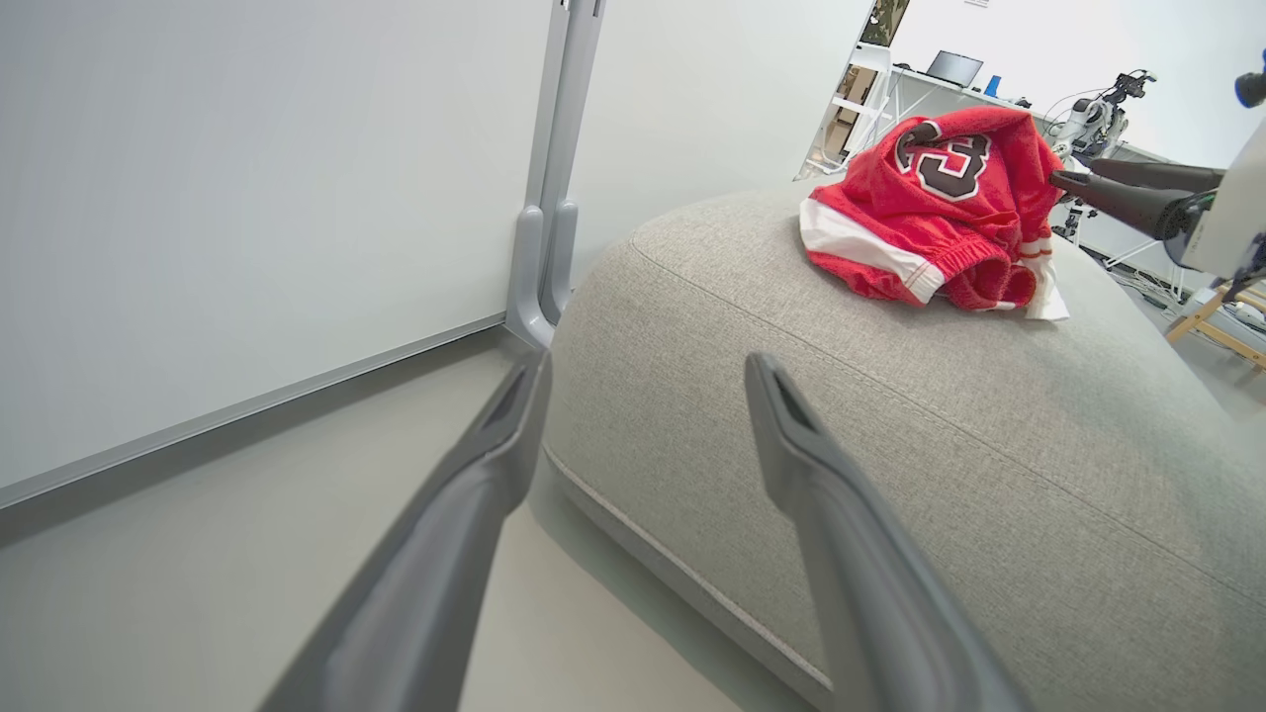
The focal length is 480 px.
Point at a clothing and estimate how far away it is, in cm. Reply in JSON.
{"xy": [931, 228], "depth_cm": 31.3}
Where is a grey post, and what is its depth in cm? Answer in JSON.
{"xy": [555, 197], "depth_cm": 65.4}
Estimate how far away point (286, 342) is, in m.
0.457
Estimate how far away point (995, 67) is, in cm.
322.7
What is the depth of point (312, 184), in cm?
40.3
